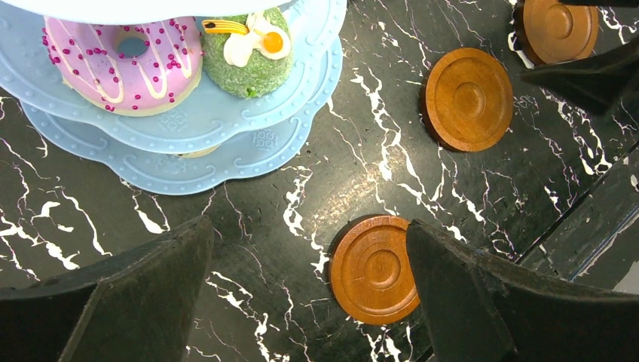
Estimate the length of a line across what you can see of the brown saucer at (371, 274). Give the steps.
True span ≈ 10.7 cm
Edge pixels: (364, 220), (379, 324)
Span in pixels = √((379 - 364)² + (324 - 220)²) = 105 px
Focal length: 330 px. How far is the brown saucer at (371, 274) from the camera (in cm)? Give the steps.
Depth = focal length × true span / span in pixels = 330 × 10.7 / 105 = 33.6 cm
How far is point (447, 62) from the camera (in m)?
0.33
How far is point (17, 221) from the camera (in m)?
0.26
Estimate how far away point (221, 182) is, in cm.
29.5
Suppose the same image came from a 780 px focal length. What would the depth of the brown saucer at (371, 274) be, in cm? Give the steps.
Depth = focal length × true span / span in pixels = 780 × 10.7 / 105 = 79.5 cm
